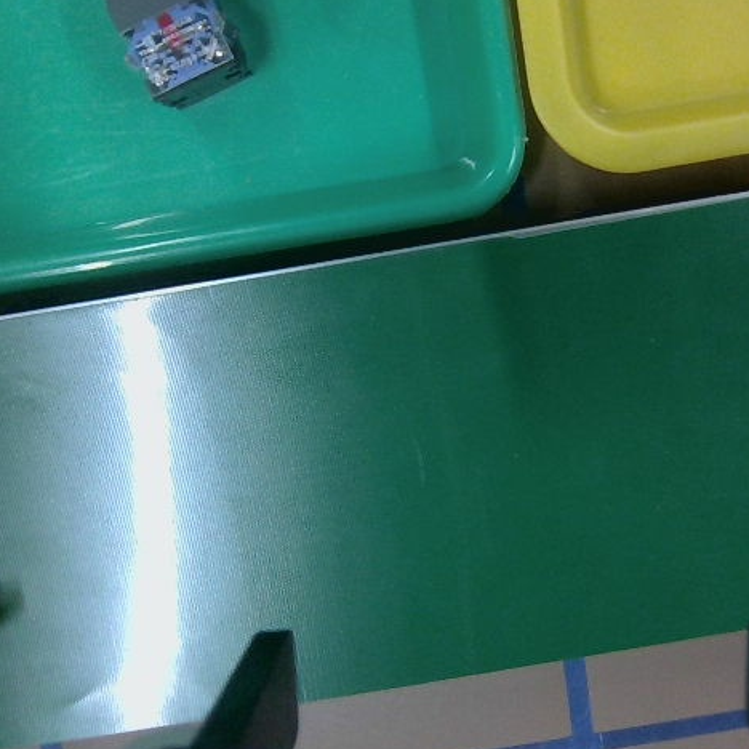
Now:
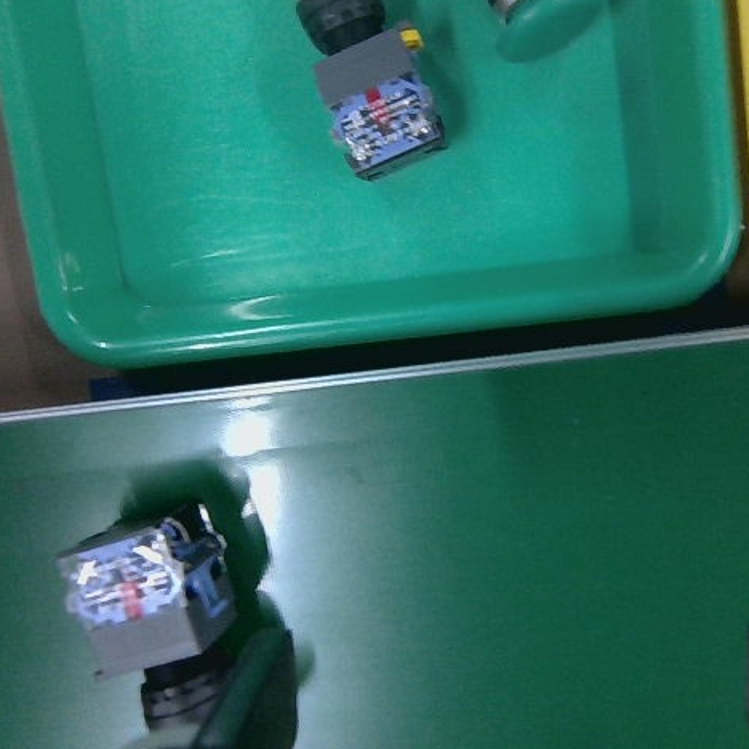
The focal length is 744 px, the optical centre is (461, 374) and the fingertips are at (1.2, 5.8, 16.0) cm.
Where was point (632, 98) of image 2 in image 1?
[426, 19]
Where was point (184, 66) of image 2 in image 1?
out of view
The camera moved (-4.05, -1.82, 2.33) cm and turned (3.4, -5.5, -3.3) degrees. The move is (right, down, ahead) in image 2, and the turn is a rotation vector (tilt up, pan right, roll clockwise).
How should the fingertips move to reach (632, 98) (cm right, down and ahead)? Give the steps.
Match in image 1: (426, 19)
Lens distortion: small
Corrected for the turn = (426, 19) rotated by (-3.4, 5.5, 3.3) degrees = (516, 72)
Parallax in x = 516 − 632 = -116 px
Pixels from centre = 516 − 461 = 55 px
Depth = (focal length × move right − pixels from centre × move ahead) / parallax = (744 × (-4.05) − 55 × 2.33) / (-116) = (-3013.2 − 128.15) / (-116) = -3141.35 / (-116) = 27.1 cm
Right of the camera = (x − centre x) × depth / focal length = (632 − 461) × 27.1 / 744 = 6.2 cm
Down from the camera = (y − centre y) × depth / focal length = (98 − 374) × 27.1 / 744 = -10.1 cm
Offset = (right, down, depth) − fingertips = (6.2, -10.1, 27.1) − (1.2, 5.8, 16.0) = (5.0, -15.9, 11.1) cm
Between the fingers? no
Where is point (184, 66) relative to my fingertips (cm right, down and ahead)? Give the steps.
Match in image 1: out of view, so can't triangulate
Depth ≈ 27.8 cm
Right of the camera = (x − centre x) × depth / focal length = (184 − 461) × 27.8 / 744 = -10.4 cm
Down from the camera = (y − centre y) × depth / focal length = (66 − 374) × 27.8 / 744 = -11.5 cm
Offset = (right, down, depth) − fingertips = (-10.4, -11.5, 27.8) − (1.2, 5.8, 16.0) = (-11.6, -17.3, 11.8) cm
Between the fingers? no
